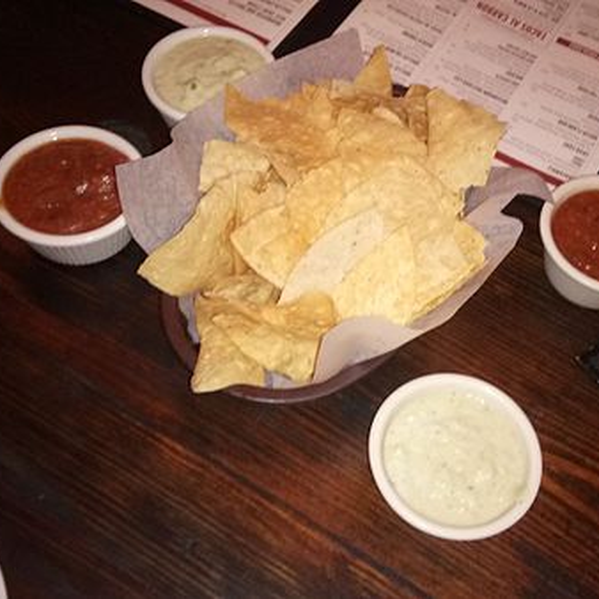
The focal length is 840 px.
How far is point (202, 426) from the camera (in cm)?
42.9
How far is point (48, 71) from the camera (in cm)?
53.1
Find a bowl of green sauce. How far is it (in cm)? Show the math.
Position in the image: (197, 68)
Opposite edges: (146, 91), (259, 41)
Span in the image = √((259 − 146)² + (91 − 41)²) = 124 px
Actual span ≈ 7.5 cm
Distance = focal length × actual span / span in the image = 840 × 7.5 / 124 = 50.8 cm
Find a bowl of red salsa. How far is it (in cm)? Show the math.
Position in the image: (64, 194)
Opposite edges: (23, 139), (110, 256)
Span in the image = √((110 − 23)² + (256 − 139)²) = 146 px
Actual span ≈ 7.8 cm
Distance = focal length × actual span / span in the image = 840 × 7.8 / 146 = 44.9 cm
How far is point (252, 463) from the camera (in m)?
0.42
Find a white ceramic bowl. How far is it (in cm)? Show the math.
Position in the image: (491, 403)
Opposite edges: (387, 397), (525, 513)
Span in the image = √((525 − 387)² + (513 − 397)²) = 180 px
Actual span ≈ 8.9 cm
Distance = focal length × actual span / span in the image = 840 × 8.9 / 180 = 41.5 cm
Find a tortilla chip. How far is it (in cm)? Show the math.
Position in the image: (197, 247)
Opposite edges: (163, 291), (236, 185)
Span in the image = √((236 − 163)² + (291 − 185)²) = 129 px
Actual span ≈ 6.4 cm
Distance = focal length × actual span / span in the image = 840 × 6.4 / 129 = 41.7 cm
